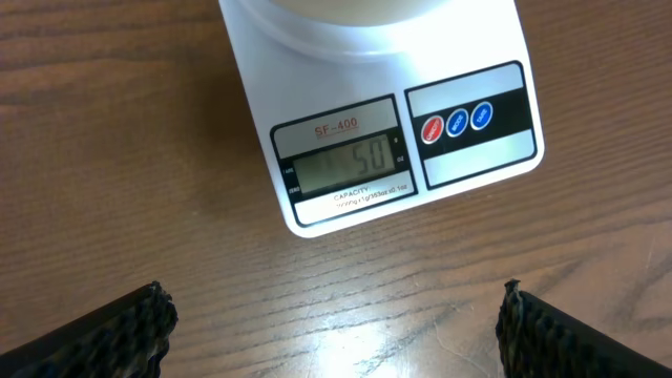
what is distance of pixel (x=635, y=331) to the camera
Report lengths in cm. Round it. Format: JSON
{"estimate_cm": 21}

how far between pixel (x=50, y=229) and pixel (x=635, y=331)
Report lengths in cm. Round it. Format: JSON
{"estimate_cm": 35}

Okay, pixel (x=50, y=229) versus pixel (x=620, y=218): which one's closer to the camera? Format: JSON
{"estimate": "pixel (x=50, y=229)"}

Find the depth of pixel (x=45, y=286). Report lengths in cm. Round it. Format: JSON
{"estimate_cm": 18}

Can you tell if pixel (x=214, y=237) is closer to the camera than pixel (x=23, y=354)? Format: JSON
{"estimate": false}

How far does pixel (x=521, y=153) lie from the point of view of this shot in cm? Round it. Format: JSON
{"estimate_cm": 19}

